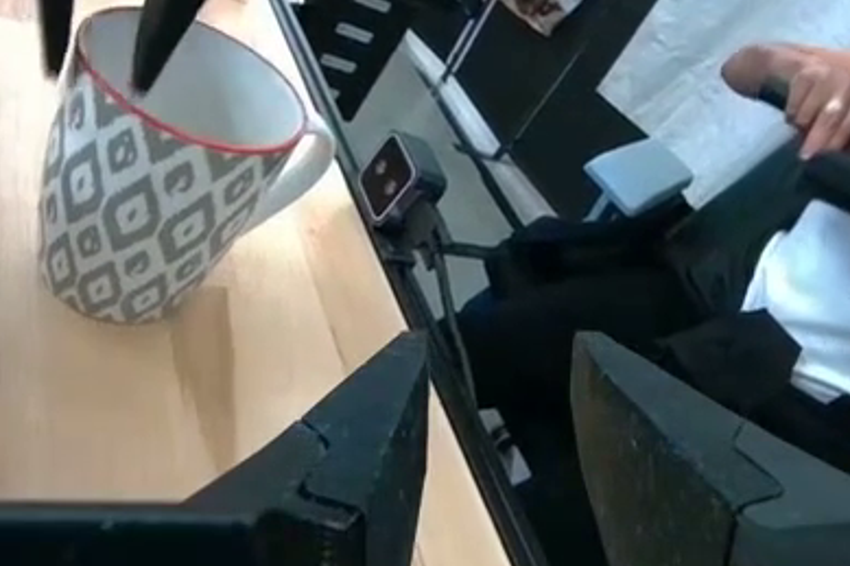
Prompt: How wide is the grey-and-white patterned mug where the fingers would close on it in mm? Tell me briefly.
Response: About 113 millimetres, judging by the image.

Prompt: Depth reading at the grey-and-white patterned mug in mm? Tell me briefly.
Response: Roughly 234 millimetres.

